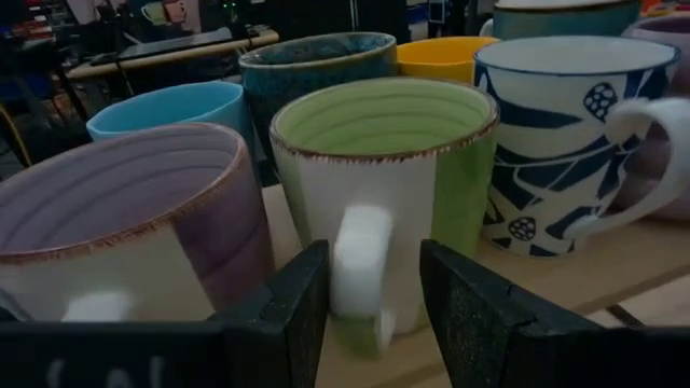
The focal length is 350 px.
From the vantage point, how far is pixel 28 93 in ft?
9.436

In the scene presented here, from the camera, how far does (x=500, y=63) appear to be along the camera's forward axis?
0.183 m

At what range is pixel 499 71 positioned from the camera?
6.19 inches

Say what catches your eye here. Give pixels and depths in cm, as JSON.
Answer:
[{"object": "green mug", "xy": [389, 184], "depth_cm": 11.6}]

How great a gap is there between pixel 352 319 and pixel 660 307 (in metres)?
0.382

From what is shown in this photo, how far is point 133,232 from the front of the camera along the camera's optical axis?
0.085 m

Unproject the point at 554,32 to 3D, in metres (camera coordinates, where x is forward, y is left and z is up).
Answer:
(0.226, -0.136, 0.108)

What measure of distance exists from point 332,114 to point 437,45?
15.3 centimetres

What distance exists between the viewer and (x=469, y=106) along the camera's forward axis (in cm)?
15.1

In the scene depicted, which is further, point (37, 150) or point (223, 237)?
point (37, 150)

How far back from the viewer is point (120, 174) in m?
0.146

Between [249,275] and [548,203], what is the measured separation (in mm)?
147

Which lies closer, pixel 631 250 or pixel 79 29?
pixel 631 250

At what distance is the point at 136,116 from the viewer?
0.220 m

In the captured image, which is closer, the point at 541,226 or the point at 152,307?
the point at 152,307

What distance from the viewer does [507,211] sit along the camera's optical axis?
0.190 meters

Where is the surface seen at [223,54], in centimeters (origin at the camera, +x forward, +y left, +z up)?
(243.6, 86.6, 100.3)

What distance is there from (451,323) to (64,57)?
3.330 meters
